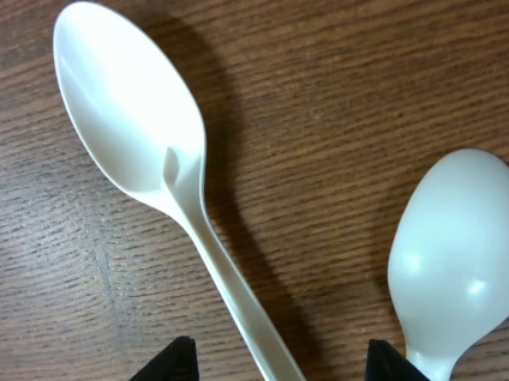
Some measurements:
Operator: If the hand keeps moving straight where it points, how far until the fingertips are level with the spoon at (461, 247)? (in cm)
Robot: 1.2 cm ahead.
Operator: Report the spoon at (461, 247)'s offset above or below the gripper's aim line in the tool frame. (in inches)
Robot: Move the gripper 0.9 in up.
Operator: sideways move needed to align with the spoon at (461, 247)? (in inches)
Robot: 1.8 in to the right, approximately.
